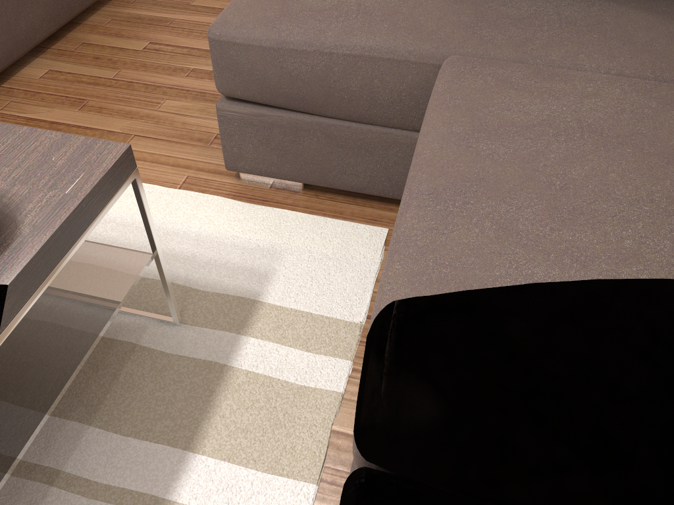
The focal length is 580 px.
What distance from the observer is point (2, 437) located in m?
1.00

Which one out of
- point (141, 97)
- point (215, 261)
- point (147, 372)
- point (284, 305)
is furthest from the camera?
point (141, 97)

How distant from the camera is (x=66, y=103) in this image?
7.43ft

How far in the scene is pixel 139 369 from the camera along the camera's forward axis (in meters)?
1.41

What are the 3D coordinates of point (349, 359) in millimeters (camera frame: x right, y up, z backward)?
(32, -265, -1446)

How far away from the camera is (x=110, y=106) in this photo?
225 cm

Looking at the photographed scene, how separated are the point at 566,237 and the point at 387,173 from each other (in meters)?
0.86

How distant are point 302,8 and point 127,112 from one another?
964 mm

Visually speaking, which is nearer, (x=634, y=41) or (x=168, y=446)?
(x=168, y=446)

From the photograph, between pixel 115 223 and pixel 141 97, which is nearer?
pixel 115 223

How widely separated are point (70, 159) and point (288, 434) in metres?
0.73

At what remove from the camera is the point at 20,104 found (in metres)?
2.26

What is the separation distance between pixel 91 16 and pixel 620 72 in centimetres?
246

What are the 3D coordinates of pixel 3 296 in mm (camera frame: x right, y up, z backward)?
(-527, -70, -922)

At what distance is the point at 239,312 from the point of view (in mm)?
1538

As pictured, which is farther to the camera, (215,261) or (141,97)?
(141,97)

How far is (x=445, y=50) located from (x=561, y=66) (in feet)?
0.91

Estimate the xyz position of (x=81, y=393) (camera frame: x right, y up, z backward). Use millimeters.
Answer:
(-597, -330, -1364)

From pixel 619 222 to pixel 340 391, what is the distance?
2.39ft

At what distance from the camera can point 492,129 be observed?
1156 mm

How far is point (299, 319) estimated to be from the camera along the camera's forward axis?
153 centimetres

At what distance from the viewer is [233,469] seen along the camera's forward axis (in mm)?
1243

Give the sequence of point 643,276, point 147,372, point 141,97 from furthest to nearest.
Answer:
point 141,97, point 147,372, point 643,276
